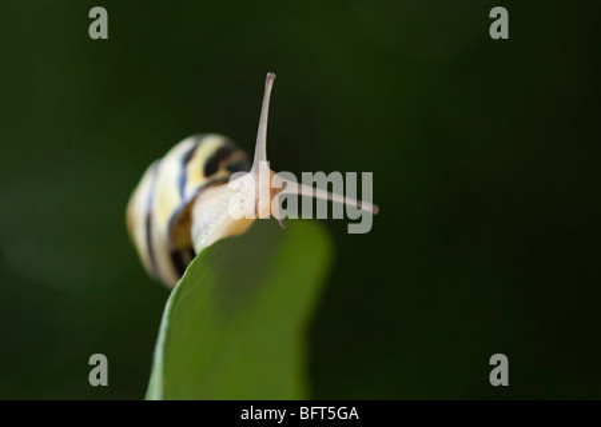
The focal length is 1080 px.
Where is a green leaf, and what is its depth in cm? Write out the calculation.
Location: (243, 316)
Opposite edges: (179, 398), (317, 223)
Apparent size = √((317 - 179)² + (398 - 223)²) = 223 px
Physical size ≈ 2.7 cm
Distance = focal length · physical size / apparent size = 1080 · 2.7 / 223 = 13.1 cm
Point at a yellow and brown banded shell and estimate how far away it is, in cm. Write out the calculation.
Location: (178, 200)
Opposite edges: (144, 266), (214, 134)
Apparent size = √((214 - 144)² + (266 - 134)²) = 149 px
Physical size ≈ 2.1 cm
Distance = focal length · physical size / apparent size = 1080 · 2.1 / 149 = 15.2 cm
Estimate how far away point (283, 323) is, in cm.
14.0
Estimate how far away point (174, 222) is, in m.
0.15
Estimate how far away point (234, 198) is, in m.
0.14
